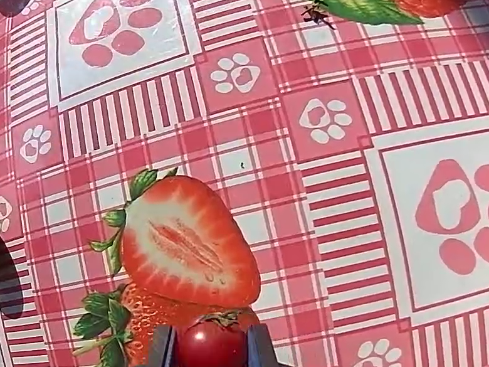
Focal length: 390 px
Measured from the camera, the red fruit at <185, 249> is 5.7 inches away.
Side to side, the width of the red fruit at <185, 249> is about 2.0 inches.
